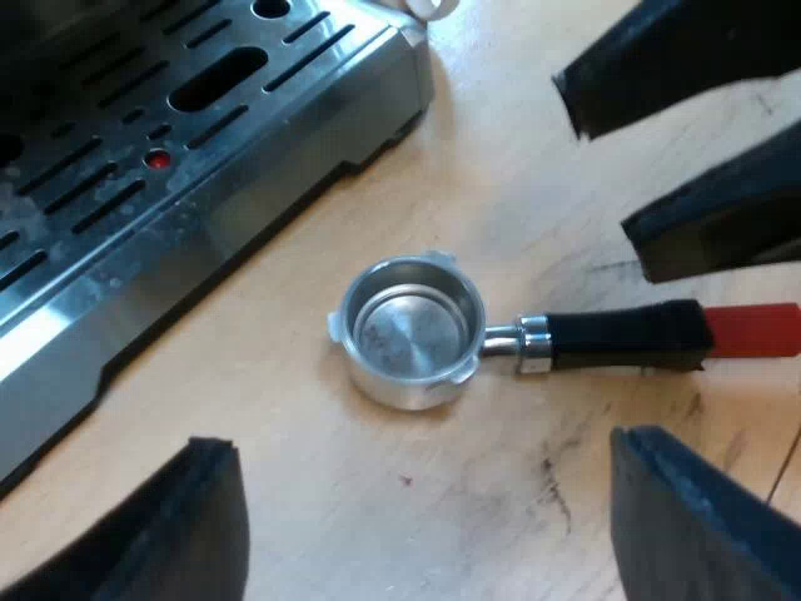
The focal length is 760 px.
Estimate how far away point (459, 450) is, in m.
0.317
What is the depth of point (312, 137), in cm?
34.7
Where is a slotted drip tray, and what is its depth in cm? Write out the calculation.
Pixel: (168, 128)
Edges: (29, 54), (223, 269)
Apparent size = √((223 - 29)² + (269 - 54)²) = 290 px
Physical size ≈ 13.5 cm
Distance from the camera = focal length × physical size / apparent size = 760 × 13.5 / 290 = 35.4 cm
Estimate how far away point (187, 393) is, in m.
0.320
